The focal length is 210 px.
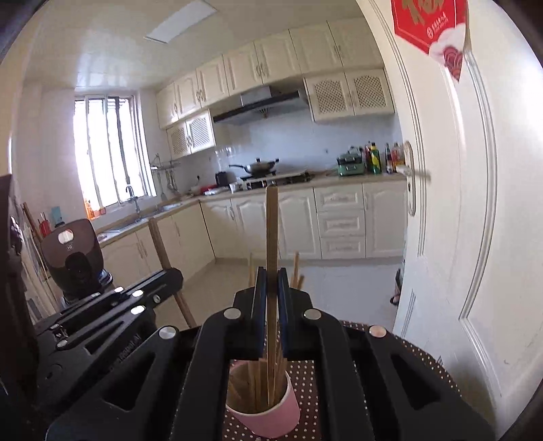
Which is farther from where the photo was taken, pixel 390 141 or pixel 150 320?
pixel 390 141

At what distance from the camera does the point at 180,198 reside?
2392mm

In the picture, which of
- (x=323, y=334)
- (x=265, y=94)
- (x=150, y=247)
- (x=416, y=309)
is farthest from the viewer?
(x=265, y=94)

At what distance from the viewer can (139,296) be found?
0.330 ft

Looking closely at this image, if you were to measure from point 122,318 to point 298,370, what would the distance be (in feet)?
0.991

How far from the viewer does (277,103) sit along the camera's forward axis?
156.9 centimetres

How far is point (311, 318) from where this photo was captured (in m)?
0.077

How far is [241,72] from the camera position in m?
1.585

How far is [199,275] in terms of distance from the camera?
1985mm

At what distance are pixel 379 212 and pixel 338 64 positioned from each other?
125.8 centimetres

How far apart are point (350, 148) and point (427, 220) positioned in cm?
155.5

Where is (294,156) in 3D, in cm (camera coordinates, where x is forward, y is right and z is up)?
(207.0, 23.6, 66.0)

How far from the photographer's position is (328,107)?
61.28 inches

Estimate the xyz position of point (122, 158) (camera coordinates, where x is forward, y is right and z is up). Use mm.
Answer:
(1756, -1594, 676)

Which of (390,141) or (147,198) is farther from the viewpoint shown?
(147,198)

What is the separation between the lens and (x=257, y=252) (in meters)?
2.019

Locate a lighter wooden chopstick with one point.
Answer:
[271, 231]

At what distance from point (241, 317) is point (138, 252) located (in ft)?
5.345
